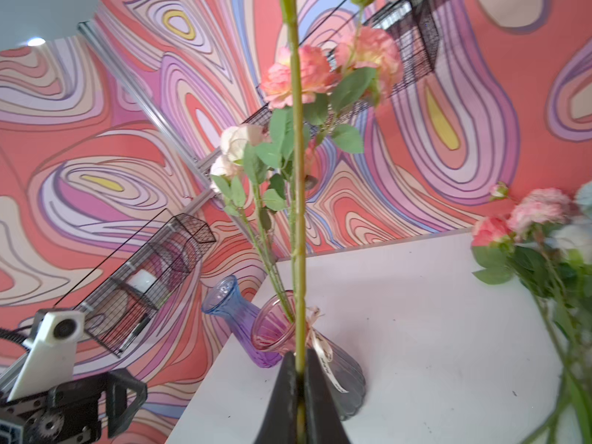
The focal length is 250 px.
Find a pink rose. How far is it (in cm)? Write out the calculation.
Position in the image: (376, 54)
Edge pixels: (346, 34), (399, 81)
Size in pixels = √((399 − 346)² + (81 − 34)²) = 71 px
Actual size ≈ 7.6 cm
Distance from the camera = focal length × actual size / size in pixels = 250 × 7.6 / 71 = 26.8 cm
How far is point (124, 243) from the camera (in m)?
0.729
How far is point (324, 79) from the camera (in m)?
0.238
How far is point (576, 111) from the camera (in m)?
0.401
